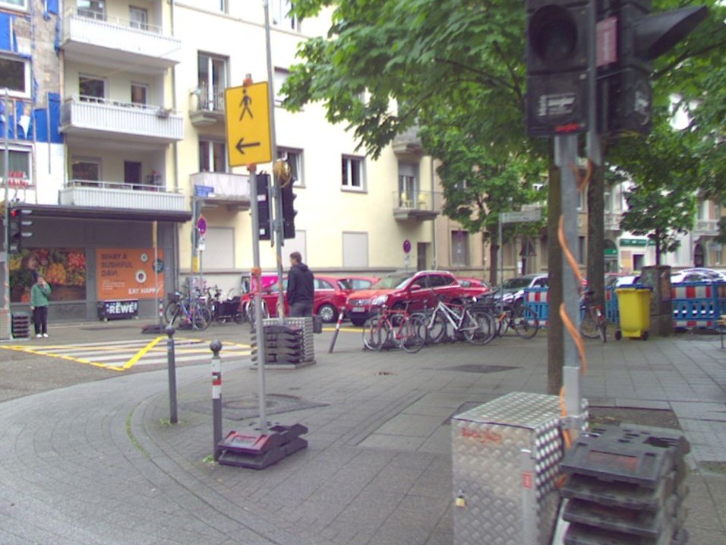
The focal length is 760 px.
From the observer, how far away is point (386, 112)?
25.3 ft

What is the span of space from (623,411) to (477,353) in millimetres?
6275

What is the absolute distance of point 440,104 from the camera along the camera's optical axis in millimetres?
8977

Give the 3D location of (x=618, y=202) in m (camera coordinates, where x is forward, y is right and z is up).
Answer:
(54.42, 16.88, 4.59)

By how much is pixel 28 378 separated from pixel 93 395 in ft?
8.16

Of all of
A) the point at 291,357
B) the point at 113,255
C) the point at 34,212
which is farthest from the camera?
the point at 113,255

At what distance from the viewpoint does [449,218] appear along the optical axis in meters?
34.8

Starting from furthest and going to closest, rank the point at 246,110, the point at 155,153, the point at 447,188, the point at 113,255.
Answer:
the point at 447,188 > the point at 155,153 > the point at 113,255 > the point at 246,110

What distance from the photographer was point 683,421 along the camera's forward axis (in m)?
7.50

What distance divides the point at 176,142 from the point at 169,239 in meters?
3.47

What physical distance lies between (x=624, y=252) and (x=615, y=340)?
1597 inches

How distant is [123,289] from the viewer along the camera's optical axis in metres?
25.7

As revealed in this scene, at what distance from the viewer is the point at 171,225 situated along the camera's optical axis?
83.5ft

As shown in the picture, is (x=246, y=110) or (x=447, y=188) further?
(x=447, y=188)

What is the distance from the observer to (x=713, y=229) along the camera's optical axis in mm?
64699

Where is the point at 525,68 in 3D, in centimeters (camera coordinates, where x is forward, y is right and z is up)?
(356, 71, 89)

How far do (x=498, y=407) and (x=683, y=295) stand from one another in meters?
10.8

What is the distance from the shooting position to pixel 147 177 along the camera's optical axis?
2814 centimetres

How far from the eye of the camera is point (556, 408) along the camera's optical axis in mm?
8310

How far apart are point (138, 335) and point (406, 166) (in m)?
20.7

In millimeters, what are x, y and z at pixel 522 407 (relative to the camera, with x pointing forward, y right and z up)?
(8248, 1623, -1372)

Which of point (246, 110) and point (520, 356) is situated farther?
point (520, 356)
